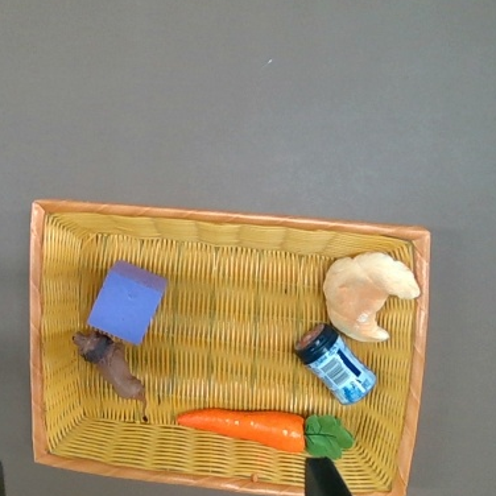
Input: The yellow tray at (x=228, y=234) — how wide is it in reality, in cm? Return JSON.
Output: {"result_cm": 39.5}
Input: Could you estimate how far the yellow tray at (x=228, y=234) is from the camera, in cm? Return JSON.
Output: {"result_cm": 52.2}
